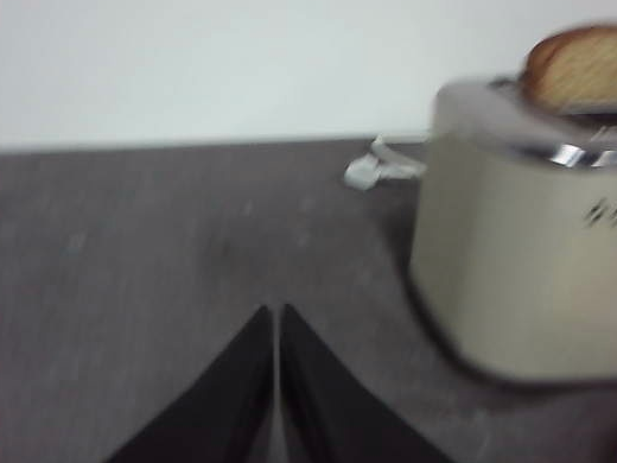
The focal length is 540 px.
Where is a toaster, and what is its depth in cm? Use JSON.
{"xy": [530, 254], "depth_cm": 30.7}
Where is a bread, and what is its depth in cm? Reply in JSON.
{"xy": [583, 70], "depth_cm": 35.9}
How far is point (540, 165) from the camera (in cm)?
28.4
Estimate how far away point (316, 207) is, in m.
0.593
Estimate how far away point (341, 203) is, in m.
0.602
